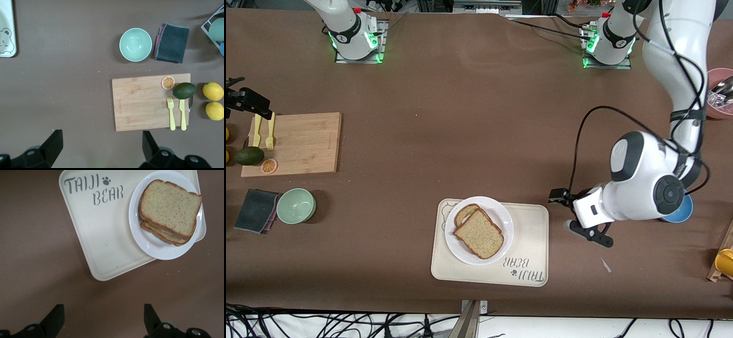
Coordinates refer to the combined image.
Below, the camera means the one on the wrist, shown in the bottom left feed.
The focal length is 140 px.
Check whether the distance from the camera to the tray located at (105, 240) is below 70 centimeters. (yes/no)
yes

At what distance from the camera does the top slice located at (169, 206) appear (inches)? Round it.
12 inches

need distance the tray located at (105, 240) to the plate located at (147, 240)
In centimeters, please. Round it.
11 centimeters

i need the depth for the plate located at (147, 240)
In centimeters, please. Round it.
35 centimeters

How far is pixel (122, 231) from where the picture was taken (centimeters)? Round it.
35 centimeters

